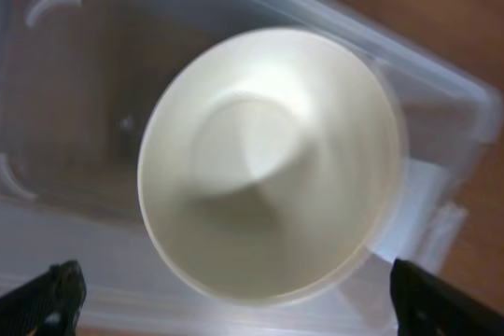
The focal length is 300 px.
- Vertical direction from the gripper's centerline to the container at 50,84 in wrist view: Up.
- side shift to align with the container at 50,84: Left 5.0 inches.
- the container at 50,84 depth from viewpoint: 8.4 inches.
